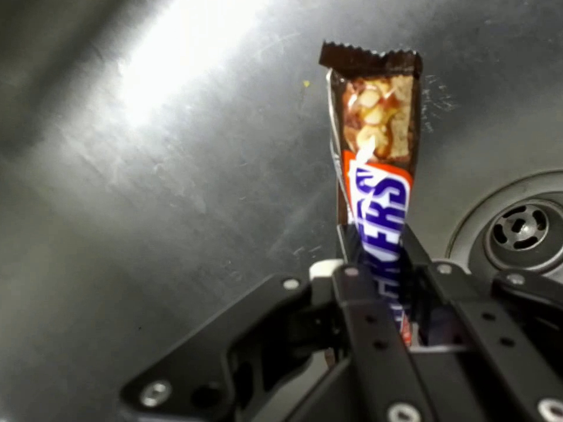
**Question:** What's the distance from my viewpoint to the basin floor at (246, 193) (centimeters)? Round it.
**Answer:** 24 cm

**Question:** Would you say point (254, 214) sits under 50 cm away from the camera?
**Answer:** yes

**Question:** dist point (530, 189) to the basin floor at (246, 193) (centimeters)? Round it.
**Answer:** 16 cm

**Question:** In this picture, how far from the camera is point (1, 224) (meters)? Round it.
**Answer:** 0.20 m

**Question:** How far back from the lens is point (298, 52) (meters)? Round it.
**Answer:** 0.21 m

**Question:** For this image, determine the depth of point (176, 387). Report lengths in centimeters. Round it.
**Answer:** 8 cm

